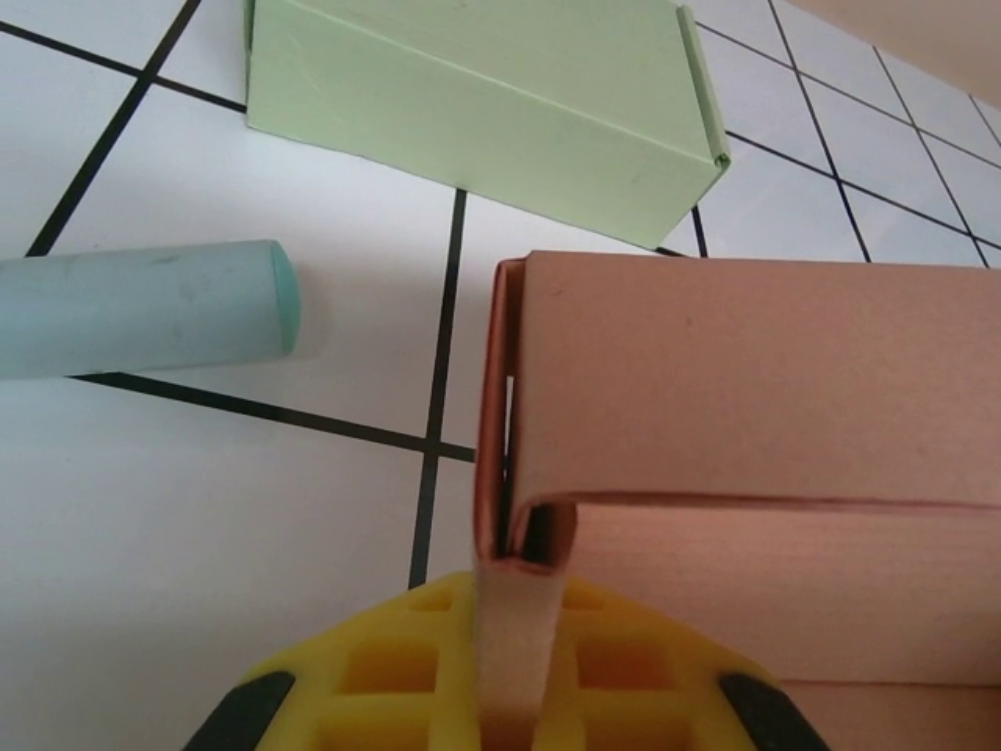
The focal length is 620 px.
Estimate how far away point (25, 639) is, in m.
0.11
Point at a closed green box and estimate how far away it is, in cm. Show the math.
Pixel: (485, 110)
Edges: (249, 125), (723, 125)
Size in the image = 723 - 249 = 474 px
Actual size ~ 15.5 cm
Distance from the camera = focal length * actual size / size in the image = 620 * 15.5 / 474 = 20.3 cm
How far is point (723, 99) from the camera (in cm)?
31.9
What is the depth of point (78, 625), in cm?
11.1
